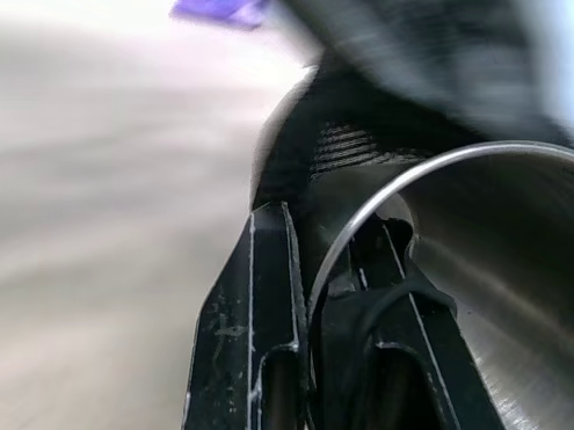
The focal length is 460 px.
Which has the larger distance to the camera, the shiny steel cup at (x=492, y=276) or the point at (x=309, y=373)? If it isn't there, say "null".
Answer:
the shiny steel cup at (x=492, y=276)
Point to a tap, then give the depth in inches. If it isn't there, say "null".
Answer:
null
